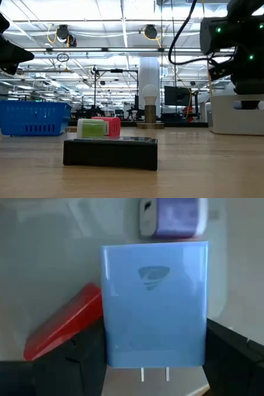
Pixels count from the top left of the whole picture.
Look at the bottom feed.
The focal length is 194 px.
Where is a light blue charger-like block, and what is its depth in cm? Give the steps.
Pixel: (154, 303)
Endpoints: (154, 243), (156, 367)
Span in pixels = √((156 - 154)² + (367 - 243)²) = 124 px
True span ≈ 5.3 cm
Distance = focal length · true span / span in pixels = 194 · 5.3 / 124 = 8.3 cm
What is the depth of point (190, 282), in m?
0.081
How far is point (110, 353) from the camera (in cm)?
8.5
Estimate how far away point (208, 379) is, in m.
0.087
